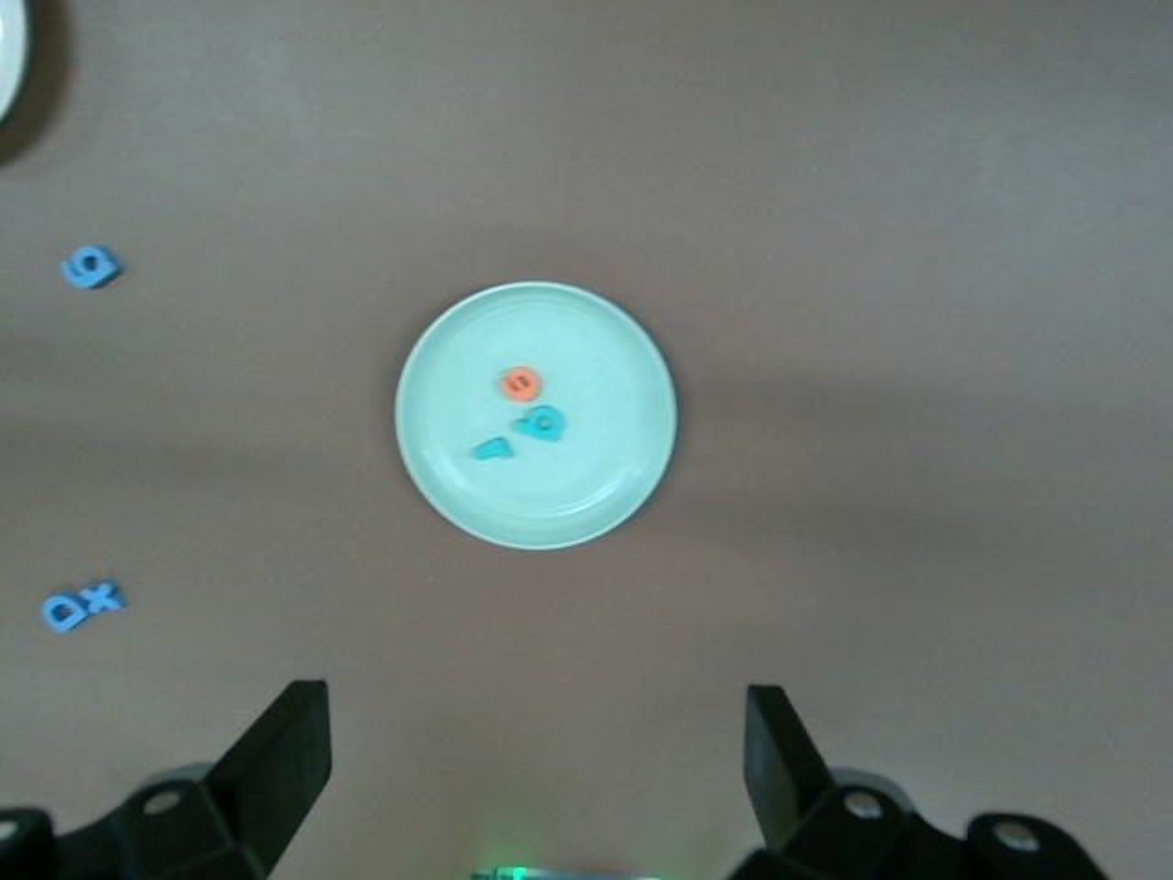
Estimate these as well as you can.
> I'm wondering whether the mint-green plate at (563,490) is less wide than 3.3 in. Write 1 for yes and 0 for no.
0
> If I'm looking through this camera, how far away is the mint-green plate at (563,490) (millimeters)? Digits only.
545
